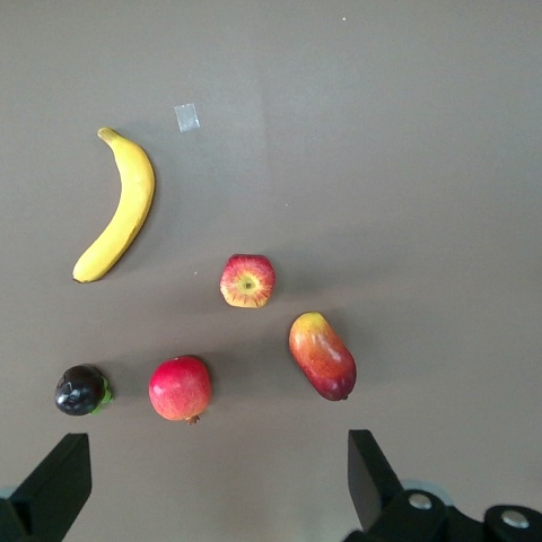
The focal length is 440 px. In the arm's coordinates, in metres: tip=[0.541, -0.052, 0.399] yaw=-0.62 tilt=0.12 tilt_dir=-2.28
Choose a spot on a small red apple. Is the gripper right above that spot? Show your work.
Small red apple: at (247, 279)
Spot straight below the gripper: (243, 267)
Gap right in the picture ≈ 0.004 m
Gap up in the picture ≈ -0.013 m
Picture right, in the arm's axes = (cos(yaw), sin(yaw)) = (cos(-0.62), sin(-0.62)) = (0.814, -0.581)
Picture up, in the arm's axes = (-sin(yaw), cos(yaw)) = (0.581, 0.814)
Move = gap right × picture right + gap up × picture up = 0.004 × (0.814, -0.581) + (-0.013) × (0.581, 0.814) = (-0.004, -0.013) m
New position = tip + move = (0.541, -0.052) + (-0.004, -0.013) = (0.537, -0.065) m
Distance to move = √((-0.004)² + (-0.013)²) = 0.014 m
Lined up (within 0.02 m)? 0.014 < 0.02, so yes
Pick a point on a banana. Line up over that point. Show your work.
Banana: at (122, 230)
Spot straight below the gripper: (243, 267)
Gap right in the picture ≈ -0.144 m
Gap up in the picture ≈ 0.042 m
Picture right, in the arm's axes = (cos(yaw), sin(yaw)) = (cos(-0.62), sin(-0.62)) = (0.814, -0.581)
Picture up, in the arm's axes = (-sin(yaw), cos(yaw)) = (0.581, 0.814)
Move = gap right × picture right + gap up × picture up = -0.144 × (0.814, -0.581) + 0.042 × (0.581, 0.814) = (-0.093, 0.118) m
New position = tip + move = (0.541, -0.052) + (-0.093, 0.118) = (0.448, 0.066) m
Distance to move = √((-0.093)² + 0.118²) = 0.150 m
Lined up before moving (within 0.02 m)? 0.150 ≥ 0.02, so no
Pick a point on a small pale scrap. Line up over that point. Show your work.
Small pale scrap: at (186, 117)
Spot straight below the gripper: (243, 267)
Gap right in the picture ≈ -0.066 m
Gap up in the picture ≈ 0.174 m
Picture right, in the arm's axes = (cos(yaw), sin(yaw)) = (cos(-0.62), sin(-0.62)) = (0.814, -0.581)
Picture up, in the arm's axes = (-sin(yaw), cos(yaw)) = (0.581, 0.814)
Move = gap right × picture right + gap up × picture up = -0.066 × (0.814, -0.581) + 0.174 × (0.581, 0.814) = (0.047, 0.180) m
New position = tip + move = (0.541, -0.052) + (0.047, 0.180) = (0.588, 0.128) m
Distance to move = √(0.047² + 0.180²) = 0.186 m
Lined up before moving (within 0.02 m)? 0.186 ≥ 0.02, so no
